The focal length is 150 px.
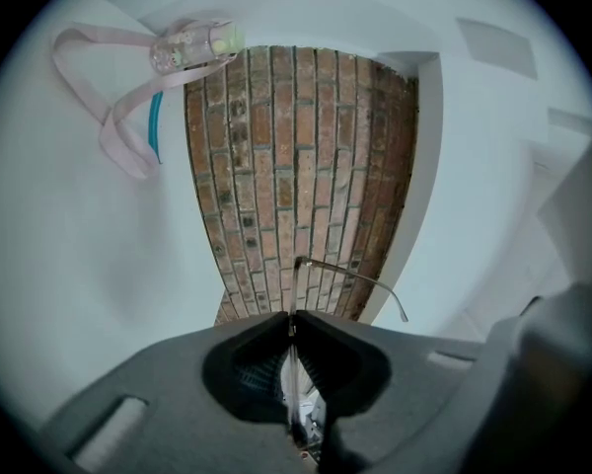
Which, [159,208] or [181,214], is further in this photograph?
[181,214]

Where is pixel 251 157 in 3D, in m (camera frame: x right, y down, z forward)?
(-0.122, -0.218, 0.372)

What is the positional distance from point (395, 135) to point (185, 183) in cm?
64.5

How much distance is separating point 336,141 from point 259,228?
0.355 m

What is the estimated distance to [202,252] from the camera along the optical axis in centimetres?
43.1

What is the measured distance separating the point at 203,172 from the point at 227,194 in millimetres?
94

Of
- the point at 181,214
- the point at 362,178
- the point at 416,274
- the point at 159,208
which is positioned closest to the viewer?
the point at 159,208

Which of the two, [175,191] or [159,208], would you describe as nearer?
[159,208]

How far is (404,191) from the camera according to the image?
477 millimetres

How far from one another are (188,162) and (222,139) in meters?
0.116

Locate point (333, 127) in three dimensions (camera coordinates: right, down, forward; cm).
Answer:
(10.7, -30.6, 36.0)

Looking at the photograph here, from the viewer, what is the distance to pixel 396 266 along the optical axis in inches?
19.70

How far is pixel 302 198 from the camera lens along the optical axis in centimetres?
45.0

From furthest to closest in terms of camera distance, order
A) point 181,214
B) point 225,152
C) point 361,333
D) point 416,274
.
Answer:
point 416,274, point 225,152, point 181,214, point 361,333

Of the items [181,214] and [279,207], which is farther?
[279,207]

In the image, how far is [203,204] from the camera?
41.4cm

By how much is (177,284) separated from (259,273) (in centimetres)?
31.2

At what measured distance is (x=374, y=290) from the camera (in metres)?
0.659

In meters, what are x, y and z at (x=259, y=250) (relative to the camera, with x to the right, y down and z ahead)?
(-0.128, 0.047, 0.517)

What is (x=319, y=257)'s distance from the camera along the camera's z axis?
569mm

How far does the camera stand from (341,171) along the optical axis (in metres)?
0.424

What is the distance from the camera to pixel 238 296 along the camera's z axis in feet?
2.041

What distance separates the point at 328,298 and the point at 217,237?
585 mm
